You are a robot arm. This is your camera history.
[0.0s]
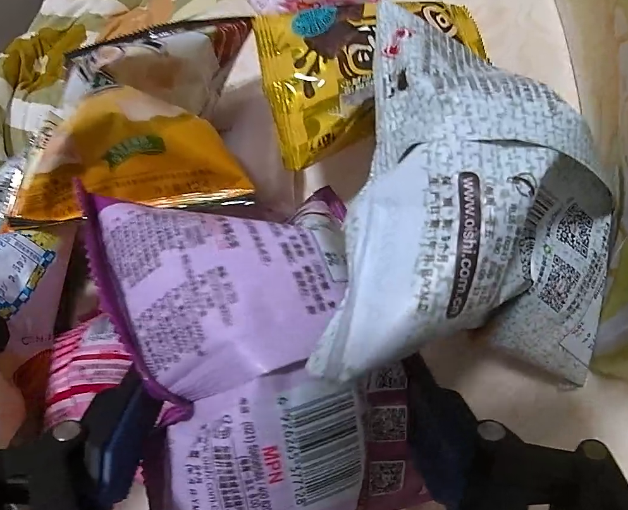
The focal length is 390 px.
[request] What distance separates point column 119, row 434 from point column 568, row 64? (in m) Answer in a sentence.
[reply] A string stretched from point column 119, row 434 to point column 568, row 64 would measure 0.255 meters.
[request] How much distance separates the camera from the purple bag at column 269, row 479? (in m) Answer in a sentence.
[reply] The estimated depth of the purple bag at column 269, row 479 from the camera is 0.079 meters.
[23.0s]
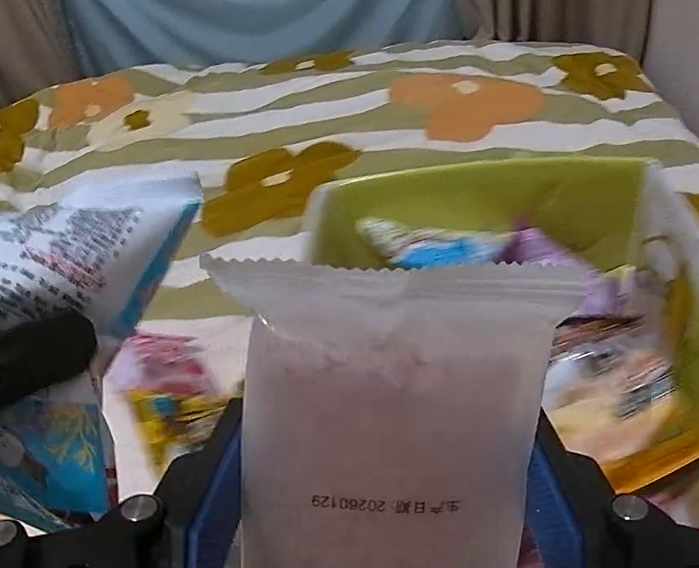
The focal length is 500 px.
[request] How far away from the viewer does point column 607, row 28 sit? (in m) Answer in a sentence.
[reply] Point column 607, row 28 sits 1.098 meters from the camera.
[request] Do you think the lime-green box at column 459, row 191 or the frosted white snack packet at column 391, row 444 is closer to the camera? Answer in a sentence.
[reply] Of the lime-green box at column 459, row 191 and the frosted white snack packet at column 391, row 444, the lower depth value goes to the frosted white snack packet.
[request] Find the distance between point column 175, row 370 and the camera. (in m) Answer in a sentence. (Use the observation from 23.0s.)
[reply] The estimated depth of point column 175, row 370 from the camera is 0.363 meters.
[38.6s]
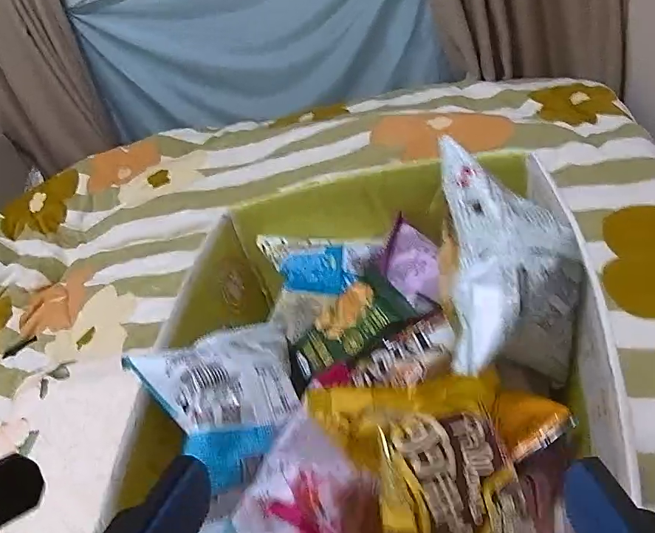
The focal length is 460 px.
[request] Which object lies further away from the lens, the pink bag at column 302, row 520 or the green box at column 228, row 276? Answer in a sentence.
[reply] Of the pair the pink bag at column 302, row 520 and the green box at column 228, row 276, the one farther out is the green box.
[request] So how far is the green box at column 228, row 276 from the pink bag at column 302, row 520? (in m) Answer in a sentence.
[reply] The segment joining the green box at column 228, row 276 and the pink bag at column 302, row 520 has a length of 0.215 meters.
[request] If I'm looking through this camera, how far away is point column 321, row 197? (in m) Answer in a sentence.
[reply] The camera sees point column 321, row 197 at a depth of 0.349 meters.
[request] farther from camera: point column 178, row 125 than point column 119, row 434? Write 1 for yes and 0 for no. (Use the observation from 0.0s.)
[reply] 1
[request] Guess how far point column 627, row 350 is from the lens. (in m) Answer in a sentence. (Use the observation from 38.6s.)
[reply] In camera coordinates, point column 627, row 350 has a depth of 0.458 meters.
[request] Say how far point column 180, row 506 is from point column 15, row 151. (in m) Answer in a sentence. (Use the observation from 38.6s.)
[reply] The direct distance between point column 180, row 506 and point column 15, row 151 works out to 1.775 meters.
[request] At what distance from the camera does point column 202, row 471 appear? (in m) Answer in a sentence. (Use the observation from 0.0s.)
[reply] In camera coordinates, point column 202, row 471 has a depth of 0.077 meters.
